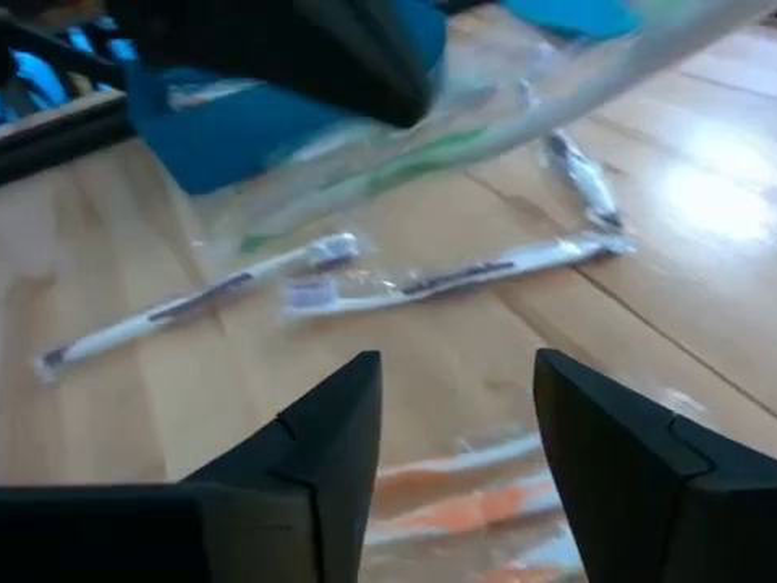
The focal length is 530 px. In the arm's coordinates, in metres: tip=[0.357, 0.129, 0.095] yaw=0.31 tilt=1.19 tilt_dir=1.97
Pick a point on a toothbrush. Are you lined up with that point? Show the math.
Toothbrush: at (334, 250)
Spot straight below the gripper: (523, 566)
Error right in the picture ≈ -0.086 m
Error up in the picture ≈ 0.181 m
Picture right, in the arm's axes = (cos(yaw), sin(yaw)) = (cos(0.31), sin(0.31)) = (0.952, 0.305)
Picture up, in the arm's axes = (-sin(yaw), cos(yaw)) = (-0.305, 0.952)
Move = error right × picture right + error up × picture up = -0.086 × (0.952, 0.305) + 0.181 × (-0.305, 0.952) = (-0.137, 0.146) m
Goal = tip + move = (0.357, 0.129) + (-0.137, 0.146) = (0.220, 0.275) m
Length of the move = √((-0.137)² + 0.146²) = 0.200 m
Lined up (within 0.02 m)? 0.200 ≥ 0.02, so no
